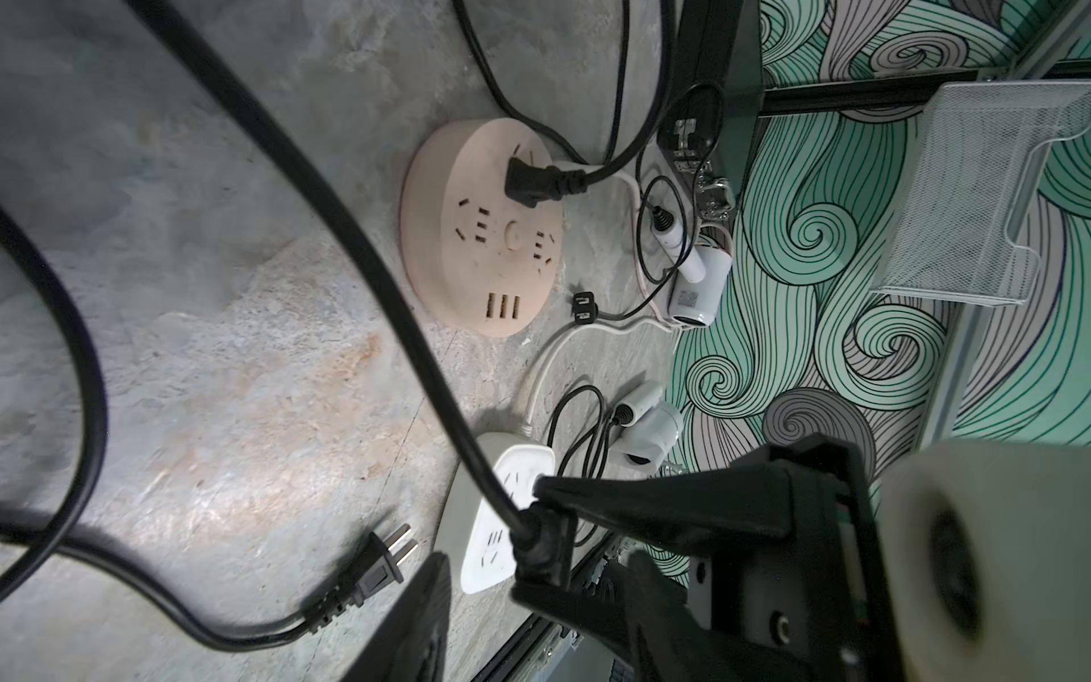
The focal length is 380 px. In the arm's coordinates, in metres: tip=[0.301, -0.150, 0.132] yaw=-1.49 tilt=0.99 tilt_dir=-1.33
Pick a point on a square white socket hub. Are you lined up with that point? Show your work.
Square white socket hub: pixel (471, 536)
Going straight down, the gripper lands at: (290, 419)
Offset right in the image ~ 0.075 m
Offset up in the image ~ -0.104 m
Image right, in the arm's axes = (cos(yaw), sin(yaw)) = (cos(-1.49), sin(-1.49)) = (0.081, -0.997)
Image up, in the arm's axes = (-sin(yaw), cos(yaw)) = (0.997, 0.081)
Move = offset right * image right + offset up * image up = 0.075 * (0.081, -0.997) + (-0.104) * (0.997, 0.081) = (-0.098, -0.083) m
New position = tip + move = (0.301, -0.150) + (-0.098, -0.083) = (0.203, -0.233) m
Length of the move = sqrt((-0.098)**2 + (-0.083)**2) = 0.128 m
Lined up (within 0.02 m)? 0.128 >= 0.02, so no
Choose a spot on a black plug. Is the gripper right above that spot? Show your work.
Black plug: pixel (532, 183)
Going straight down, the gripper lands at: (290, 419)
Offset right in the image ~ 0.115 m
Offset up in the image ~ 0.089 m
Image right, in the arm's axes = (cos(yaw), sin(yaw)) = (cos(-1.49), sin(-1.49)) = (0.081, -0.997)
Image up, in the arm's axes = (-sin(yaw), cos(yaw)) = (0.997, 0.081)
Move = offset right * image right + offset up * image up = 0.115 * (0.081, -0.997) + 0.089 * (0.997, 0.081) = (0.098, -0.107) m
New position = tip + move = (0.301, -0.150) + (0.098, -0.107) = (0.399, -0.257) m
Length of the move = sqrt(0.098**2 + (-0.107)**2) = 0.145 m
Lined up (within 0.02 m)? 0.145 >= 0.02, so no
